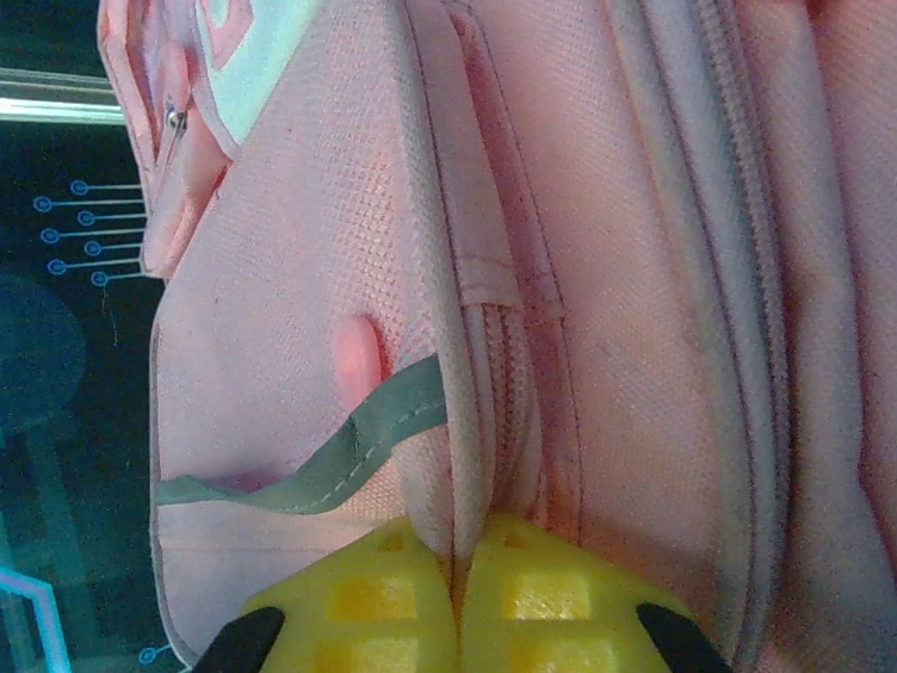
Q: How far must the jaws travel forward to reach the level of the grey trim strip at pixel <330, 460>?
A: Approximately 1.3 centimeters.
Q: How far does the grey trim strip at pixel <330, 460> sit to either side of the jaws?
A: For the grey trim strip at pixel <330, 460>: 2.4 centimeters left.
